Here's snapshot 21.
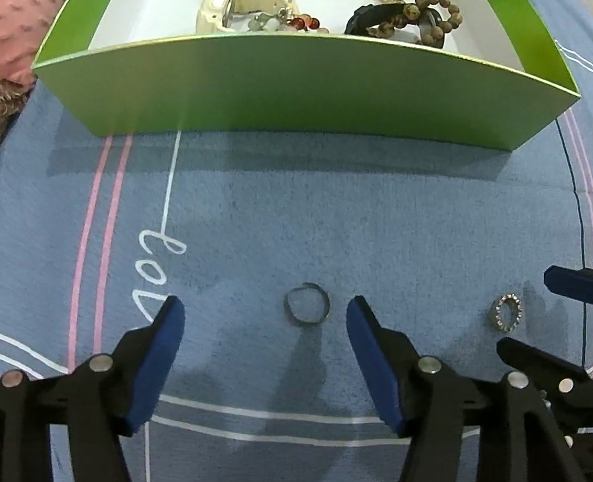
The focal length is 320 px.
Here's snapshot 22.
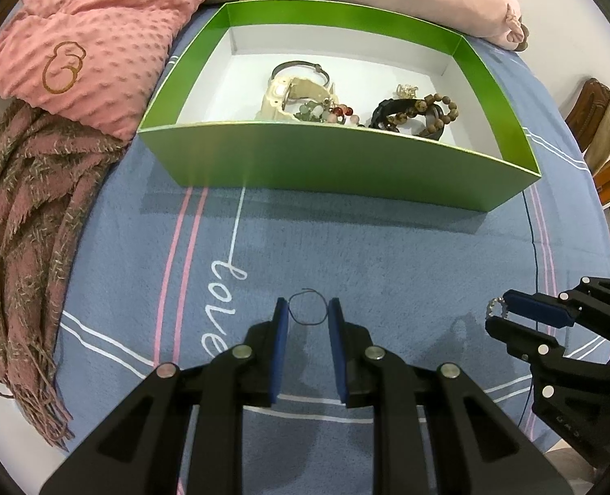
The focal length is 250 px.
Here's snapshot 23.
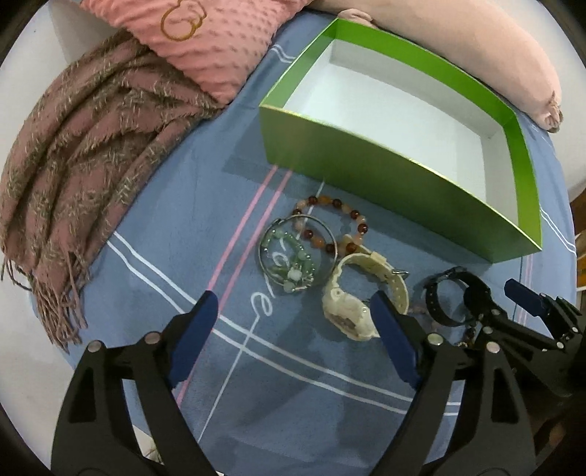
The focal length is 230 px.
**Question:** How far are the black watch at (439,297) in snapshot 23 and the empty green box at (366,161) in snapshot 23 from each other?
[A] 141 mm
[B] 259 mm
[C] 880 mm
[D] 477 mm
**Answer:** A

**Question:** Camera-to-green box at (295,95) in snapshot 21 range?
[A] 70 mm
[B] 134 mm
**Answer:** B

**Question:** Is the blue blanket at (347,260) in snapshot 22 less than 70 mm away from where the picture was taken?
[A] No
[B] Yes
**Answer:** A

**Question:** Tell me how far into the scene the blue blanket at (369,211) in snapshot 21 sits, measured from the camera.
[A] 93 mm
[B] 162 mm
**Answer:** B

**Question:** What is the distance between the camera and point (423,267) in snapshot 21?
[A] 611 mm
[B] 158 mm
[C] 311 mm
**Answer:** B

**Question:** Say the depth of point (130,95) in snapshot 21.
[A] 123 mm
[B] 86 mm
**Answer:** A

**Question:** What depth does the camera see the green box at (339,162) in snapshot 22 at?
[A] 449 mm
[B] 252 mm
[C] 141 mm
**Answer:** C

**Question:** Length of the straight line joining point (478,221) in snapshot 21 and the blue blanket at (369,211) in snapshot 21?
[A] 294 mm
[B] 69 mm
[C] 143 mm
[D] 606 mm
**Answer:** B

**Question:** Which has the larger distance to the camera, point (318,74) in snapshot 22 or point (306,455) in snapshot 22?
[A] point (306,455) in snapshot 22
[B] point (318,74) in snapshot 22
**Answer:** B

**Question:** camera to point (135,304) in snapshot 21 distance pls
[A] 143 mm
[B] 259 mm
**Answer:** A

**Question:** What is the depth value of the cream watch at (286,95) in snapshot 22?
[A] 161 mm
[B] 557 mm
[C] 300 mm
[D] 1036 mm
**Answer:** A

